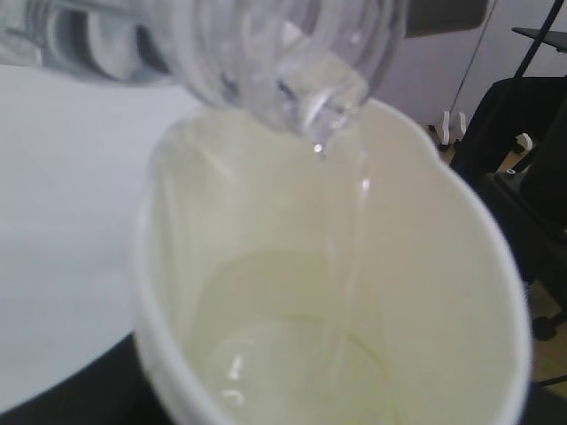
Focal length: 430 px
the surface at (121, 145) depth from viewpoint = 32.9 cm
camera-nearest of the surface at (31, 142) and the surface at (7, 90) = the surface at (31, 142)
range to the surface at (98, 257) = 24.1 cm
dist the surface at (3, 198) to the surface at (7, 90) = 15.6 cm
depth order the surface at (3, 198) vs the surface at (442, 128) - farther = the surface at (442, 128)
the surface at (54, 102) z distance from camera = 36.2 cm
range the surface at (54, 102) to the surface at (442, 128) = 204.0 cm
